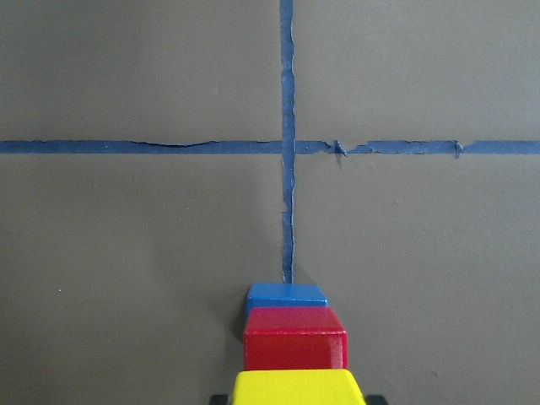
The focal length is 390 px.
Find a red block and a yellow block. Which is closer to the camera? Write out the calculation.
Red block: pixel (296, 337), depth ≈ 19.5 cm
Yellow block: pixel (296, 388), depth ≈ 15.2 cm
Comparison: 15.2 < 19.5
Answer: yellow block
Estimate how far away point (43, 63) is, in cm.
29.3
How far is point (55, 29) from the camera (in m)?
0.29
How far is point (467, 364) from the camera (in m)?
0.29
